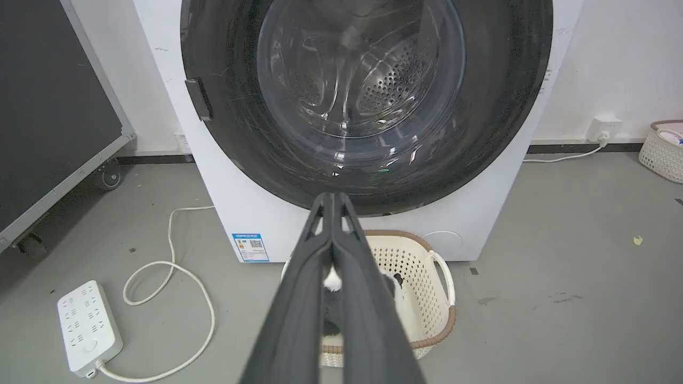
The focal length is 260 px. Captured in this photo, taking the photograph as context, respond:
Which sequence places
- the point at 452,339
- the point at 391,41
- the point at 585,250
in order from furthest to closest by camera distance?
the point at 585,250 → the point at 452,339 → the point at 391,41

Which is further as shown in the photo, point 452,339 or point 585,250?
point 585,250

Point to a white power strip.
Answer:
(87, 326)

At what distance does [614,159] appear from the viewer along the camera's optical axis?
0.989 metres

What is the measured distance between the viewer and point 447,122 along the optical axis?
1.316 ft

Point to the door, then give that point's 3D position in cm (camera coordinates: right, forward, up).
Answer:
(224,63), at (-16.2, 36.3, 17.4)

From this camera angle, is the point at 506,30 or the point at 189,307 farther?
the point at 189,307

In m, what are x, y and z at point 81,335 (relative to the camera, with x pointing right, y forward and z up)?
(-0.574, 0.546, -0.332)

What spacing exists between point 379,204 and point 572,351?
50.2 centimetres

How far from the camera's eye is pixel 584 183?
2.927ft

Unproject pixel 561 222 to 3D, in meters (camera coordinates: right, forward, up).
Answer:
(0.673, 0.765, -0.109)

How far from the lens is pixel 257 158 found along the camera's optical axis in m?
0.440

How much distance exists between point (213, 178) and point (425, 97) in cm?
41.7

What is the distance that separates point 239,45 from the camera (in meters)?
0.358

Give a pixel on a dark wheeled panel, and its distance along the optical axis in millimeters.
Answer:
(53, 107), 751 millimeters

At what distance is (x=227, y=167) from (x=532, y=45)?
505mm

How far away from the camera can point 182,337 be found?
1.844ft

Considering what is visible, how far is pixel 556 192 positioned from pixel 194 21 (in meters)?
1.099

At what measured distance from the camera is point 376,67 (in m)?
0.410

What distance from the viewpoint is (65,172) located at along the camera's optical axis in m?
0.801
